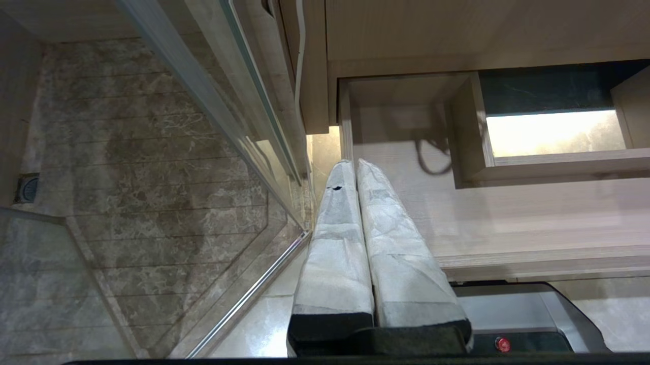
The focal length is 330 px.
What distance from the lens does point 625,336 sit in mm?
839

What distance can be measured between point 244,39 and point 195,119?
2.342 feet

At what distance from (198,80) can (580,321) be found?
2.637 ft

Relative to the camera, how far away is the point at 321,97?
2.047 feet

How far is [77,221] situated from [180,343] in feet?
1.47

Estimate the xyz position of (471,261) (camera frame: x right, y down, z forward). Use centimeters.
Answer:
(23.7, 12.1, 53.7)

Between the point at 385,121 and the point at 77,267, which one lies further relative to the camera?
the point at 77,267

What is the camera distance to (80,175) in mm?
951

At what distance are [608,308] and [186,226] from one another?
1.14 meters

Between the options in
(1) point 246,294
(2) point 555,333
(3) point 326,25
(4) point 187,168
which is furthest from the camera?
(4) point 187,168

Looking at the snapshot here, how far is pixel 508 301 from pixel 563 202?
244mm

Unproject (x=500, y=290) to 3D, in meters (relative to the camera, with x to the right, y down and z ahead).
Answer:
(0.355, 0.209, 0.670)

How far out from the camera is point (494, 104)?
0.79 metres

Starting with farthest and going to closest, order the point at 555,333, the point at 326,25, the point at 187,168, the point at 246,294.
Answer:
1. the point at 187,168
2. the point at 246,294
3. the point at 555,333
4. the point at 326,25

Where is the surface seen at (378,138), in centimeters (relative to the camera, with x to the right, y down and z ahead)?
(11.5, -10.7, 72.4)

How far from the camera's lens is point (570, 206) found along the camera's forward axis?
2.279 feet

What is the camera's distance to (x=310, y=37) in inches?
18.19

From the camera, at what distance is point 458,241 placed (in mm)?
678

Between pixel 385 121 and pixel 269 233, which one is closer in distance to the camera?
pixel 385 121

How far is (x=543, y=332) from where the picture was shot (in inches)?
25.50

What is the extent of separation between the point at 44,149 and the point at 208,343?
754 millimetres

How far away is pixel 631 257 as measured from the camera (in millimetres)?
517

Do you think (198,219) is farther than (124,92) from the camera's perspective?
No
